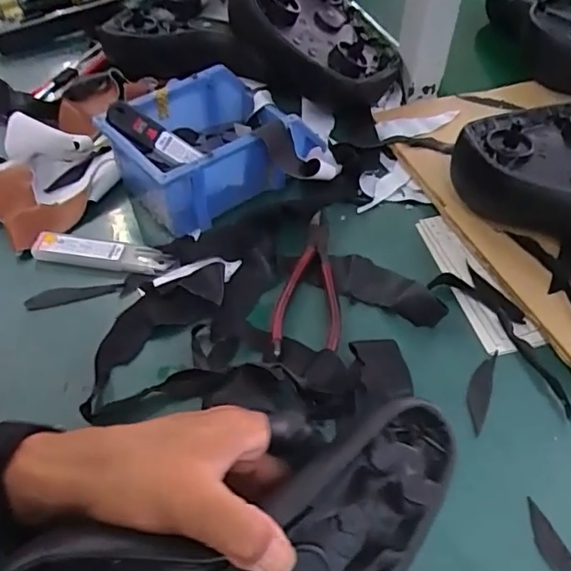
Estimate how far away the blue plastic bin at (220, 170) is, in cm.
51.5
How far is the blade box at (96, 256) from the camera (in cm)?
47.1
